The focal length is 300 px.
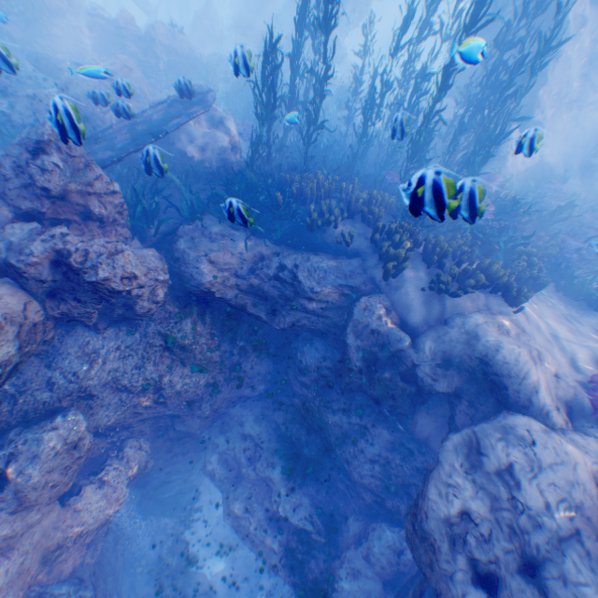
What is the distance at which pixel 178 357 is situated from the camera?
724 cm

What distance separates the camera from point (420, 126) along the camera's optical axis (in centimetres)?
861

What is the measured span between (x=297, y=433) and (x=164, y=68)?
20.5m

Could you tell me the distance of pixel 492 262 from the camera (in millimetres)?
7422

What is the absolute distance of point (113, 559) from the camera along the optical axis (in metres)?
8.07

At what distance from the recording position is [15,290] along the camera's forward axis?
15.4 ft

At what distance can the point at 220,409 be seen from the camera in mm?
8906

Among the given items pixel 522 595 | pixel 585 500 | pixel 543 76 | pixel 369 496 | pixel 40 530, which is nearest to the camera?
pixel 522 595

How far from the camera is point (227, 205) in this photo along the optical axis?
15.0 feet

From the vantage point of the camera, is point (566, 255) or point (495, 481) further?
point (566, 255)

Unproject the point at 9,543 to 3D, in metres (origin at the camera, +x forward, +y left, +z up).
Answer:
(4.77, 4.61, -3.90)

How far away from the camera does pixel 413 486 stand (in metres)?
6.95

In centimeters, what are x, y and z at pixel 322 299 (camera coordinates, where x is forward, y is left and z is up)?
(732, -58, -1)

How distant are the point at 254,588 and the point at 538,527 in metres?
12.0

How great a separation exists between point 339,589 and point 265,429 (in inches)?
172

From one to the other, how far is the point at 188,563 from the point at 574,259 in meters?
17.4

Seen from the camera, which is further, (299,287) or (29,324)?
(299,287)

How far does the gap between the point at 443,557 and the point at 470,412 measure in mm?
2827

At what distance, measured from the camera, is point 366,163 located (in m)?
13.4

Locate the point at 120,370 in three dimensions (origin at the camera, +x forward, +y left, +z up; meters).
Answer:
(6.40, 3.83, -1.53)

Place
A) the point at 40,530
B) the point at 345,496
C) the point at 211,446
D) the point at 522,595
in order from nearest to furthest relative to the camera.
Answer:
the point at 522,595 → the point at 40,530 → the point at 345,496 → the point at 211,446

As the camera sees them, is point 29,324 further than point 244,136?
No

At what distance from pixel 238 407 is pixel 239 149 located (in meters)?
9.57
